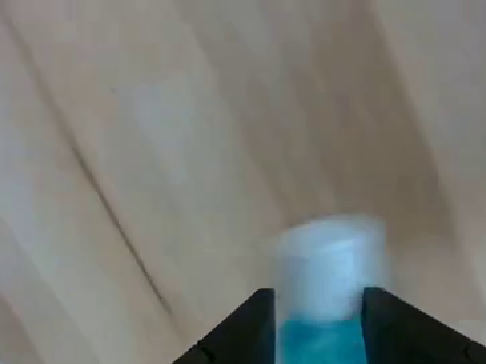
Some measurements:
how far is the white cap away from the gripper tips
Use millimetres.
Answer: About 15 mm from the white cap.
